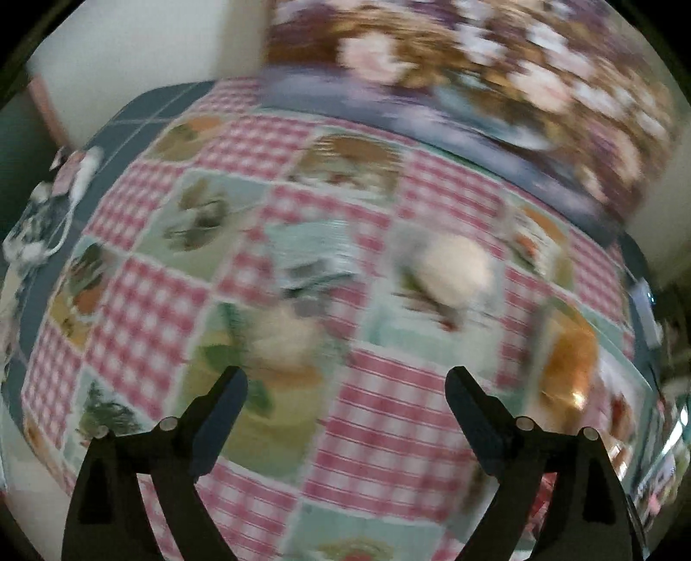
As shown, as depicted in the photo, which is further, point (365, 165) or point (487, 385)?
point (365, 165)

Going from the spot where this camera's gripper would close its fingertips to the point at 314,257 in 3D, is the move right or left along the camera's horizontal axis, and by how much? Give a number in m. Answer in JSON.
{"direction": "left", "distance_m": 0.021}

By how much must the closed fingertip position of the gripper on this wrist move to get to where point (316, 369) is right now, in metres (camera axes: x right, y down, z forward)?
(-0.020, 0.018, 0.056)

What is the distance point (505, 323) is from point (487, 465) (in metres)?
0.178

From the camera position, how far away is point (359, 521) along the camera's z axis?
145 millimetres

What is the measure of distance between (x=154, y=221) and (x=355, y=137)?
0.822 ft

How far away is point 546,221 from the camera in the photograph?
26.4 cm

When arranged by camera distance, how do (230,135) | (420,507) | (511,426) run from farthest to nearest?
1. (230,135)
2. (420,507)
3. (511,426)

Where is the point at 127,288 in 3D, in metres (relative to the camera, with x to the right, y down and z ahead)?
(-0.213, -0.008, 0.195)

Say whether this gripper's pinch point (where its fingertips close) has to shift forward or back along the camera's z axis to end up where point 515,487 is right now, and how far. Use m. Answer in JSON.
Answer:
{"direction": "back", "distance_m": 0.087}

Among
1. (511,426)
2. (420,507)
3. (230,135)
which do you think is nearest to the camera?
(511,426)

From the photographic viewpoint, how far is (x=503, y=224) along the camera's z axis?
0.237 meters

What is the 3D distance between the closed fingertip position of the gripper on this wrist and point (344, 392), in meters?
0.062

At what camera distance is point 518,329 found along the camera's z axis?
0.208 metres

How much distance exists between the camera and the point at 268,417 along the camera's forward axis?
17.1 cm

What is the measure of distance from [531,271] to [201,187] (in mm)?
368

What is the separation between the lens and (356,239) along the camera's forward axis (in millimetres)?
227

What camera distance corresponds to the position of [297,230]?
0.645 ft

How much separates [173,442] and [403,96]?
1.191ft

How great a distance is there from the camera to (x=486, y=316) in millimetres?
211

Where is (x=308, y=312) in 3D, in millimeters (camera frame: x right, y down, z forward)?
(-25, 11, 182)

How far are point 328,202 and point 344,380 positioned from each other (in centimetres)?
15.9

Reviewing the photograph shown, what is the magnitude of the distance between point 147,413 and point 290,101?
399mm

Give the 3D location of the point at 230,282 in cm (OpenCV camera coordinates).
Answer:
(-9.4, -1.1, 20.5)

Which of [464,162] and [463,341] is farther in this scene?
[464,162]

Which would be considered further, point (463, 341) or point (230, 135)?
point (230, 135)

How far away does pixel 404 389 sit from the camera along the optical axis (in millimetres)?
185
